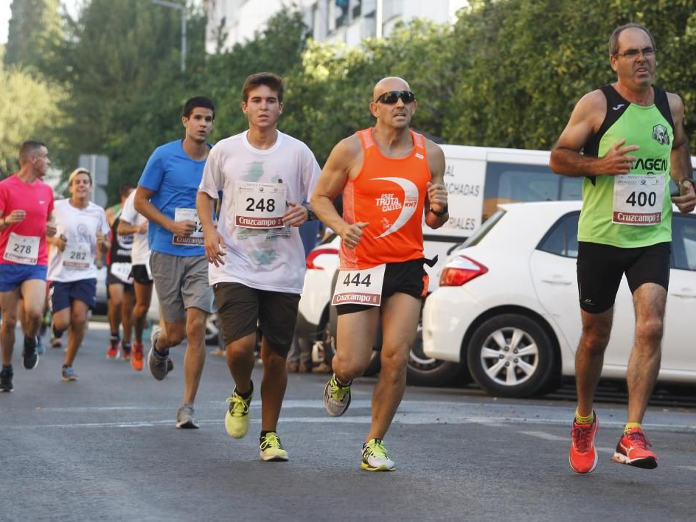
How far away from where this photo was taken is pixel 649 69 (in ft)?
25.0

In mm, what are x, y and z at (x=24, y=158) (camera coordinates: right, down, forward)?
(-2701, -859, 13691)

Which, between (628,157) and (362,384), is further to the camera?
(362,384)

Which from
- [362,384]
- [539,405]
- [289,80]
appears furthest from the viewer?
[289,80]

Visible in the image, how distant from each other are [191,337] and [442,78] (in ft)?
72.4

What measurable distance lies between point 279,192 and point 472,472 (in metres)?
1.79

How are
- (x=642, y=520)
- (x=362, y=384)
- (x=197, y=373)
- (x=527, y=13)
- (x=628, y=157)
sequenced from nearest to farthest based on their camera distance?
(x=642, y=520) < (x=628, y=157) < (x=197, y=373) < (x=362, y=384) < (x=527, y=13)

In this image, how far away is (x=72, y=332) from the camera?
14947mm

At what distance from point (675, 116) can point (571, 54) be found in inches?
559

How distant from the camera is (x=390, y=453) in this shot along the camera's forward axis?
8.49 metres

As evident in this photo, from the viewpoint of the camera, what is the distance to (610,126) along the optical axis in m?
7.63

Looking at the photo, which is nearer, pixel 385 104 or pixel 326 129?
pixel 385 104

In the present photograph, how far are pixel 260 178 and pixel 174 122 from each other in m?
39.9

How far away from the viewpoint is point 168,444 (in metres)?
8.90

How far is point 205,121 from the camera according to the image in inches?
407

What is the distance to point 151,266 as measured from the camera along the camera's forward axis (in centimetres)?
1068

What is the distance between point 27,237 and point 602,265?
7.09 meters

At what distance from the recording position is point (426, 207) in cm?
787

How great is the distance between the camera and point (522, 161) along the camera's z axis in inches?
640

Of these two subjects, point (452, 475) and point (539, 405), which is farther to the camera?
point (539, 405)

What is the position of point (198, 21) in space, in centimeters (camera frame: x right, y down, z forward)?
(-518, -831, 5682)

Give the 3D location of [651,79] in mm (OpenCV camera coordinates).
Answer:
(1426, -854, 7666)

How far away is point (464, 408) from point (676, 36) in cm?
1008
